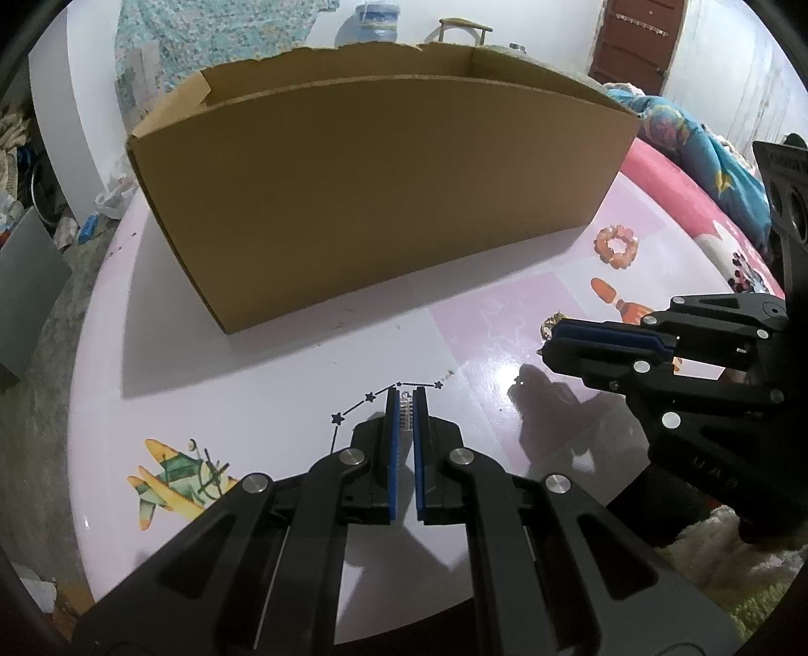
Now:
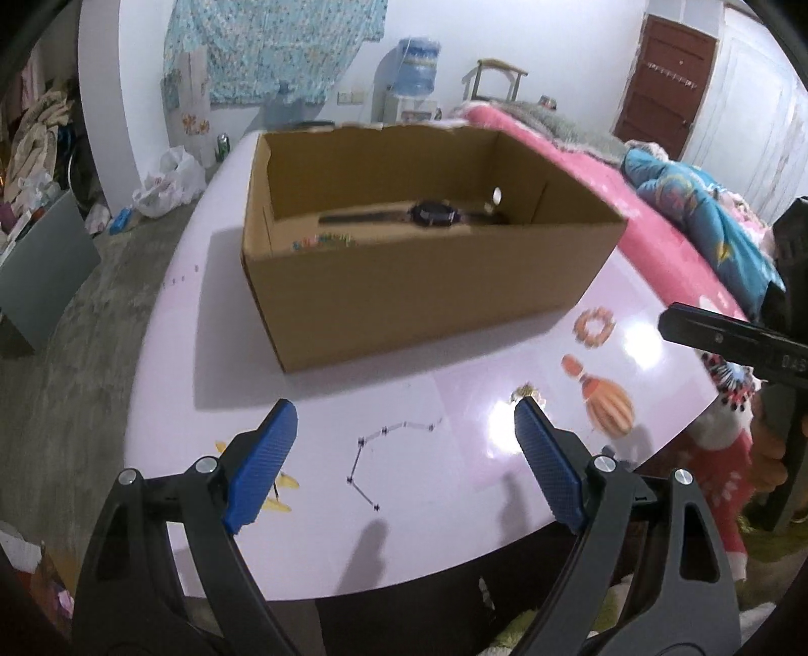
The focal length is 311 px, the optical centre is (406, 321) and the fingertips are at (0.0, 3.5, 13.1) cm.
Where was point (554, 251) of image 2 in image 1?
[561, 128]
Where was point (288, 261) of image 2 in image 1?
[189, 126]
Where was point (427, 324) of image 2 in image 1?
[413, 237]
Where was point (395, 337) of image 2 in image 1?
[371, 260]
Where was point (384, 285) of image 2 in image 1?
[340, 162]
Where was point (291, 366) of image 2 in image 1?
[232, 323]
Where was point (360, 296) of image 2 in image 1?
[306, 183]
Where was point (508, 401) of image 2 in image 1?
[537, 336]
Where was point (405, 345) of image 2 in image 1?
[387, 275]
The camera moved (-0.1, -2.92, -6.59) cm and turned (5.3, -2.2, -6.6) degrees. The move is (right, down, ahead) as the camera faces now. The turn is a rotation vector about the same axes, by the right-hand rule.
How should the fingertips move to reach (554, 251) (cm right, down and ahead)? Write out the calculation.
Same point in image 1: (561, 128)
Lens distortion: too large to triangulate
Depth by eye ≈ 20.2 cm
Right of the camera ≈ 10.7 cm
Down from the camera ≈ -5.1 cm
Offset = (right, down, depth) - fingertips = (10.7, -5.1, 20.2) - (0.0, 3.5, 13.1) = (10.7, -8.6, 7.1) cm
Between the fingers? no
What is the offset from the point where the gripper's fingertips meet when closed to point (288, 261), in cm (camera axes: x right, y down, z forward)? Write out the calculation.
Same point in image 1: (189, 126)
Lens distortion: too large to triangulate
Depth by eye ≈ 13.7 cm
Right of the camera ≈ -5.5 cm
Down from the camera ≈ -2.8 cm
Offset = (right, down, depth) - fingertips = (-5.5, -2.8, 13.7) - (0.0, 3.5, 13.1) = (-5.5, -6.3, 0.6) cm
Between the fingers? no
